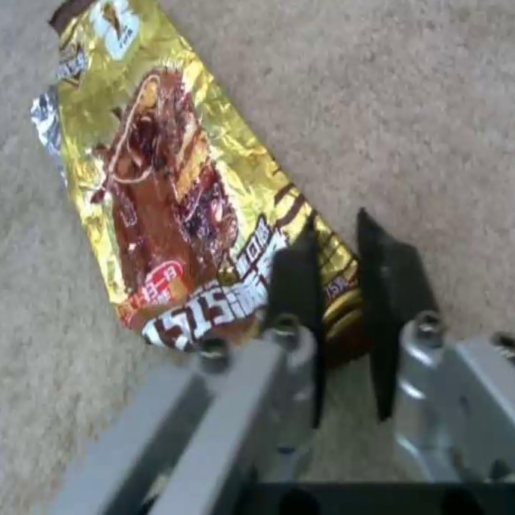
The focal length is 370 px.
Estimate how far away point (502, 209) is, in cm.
12.0
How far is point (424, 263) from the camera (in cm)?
12.2
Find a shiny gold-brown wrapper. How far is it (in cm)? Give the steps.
Pixel: (161, 193)
Opposite edges: (99, 265), (259, 141)
Span in the image = sqrt((259 - 99)^2 + (265 - 141)^2) = 202 px
Real span ≈ 7.6 cm
Distance from the camera = focal length * real span / span in the image = 370 * 7.6 / 202 = 13.9 cm
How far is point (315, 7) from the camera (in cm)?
18.9
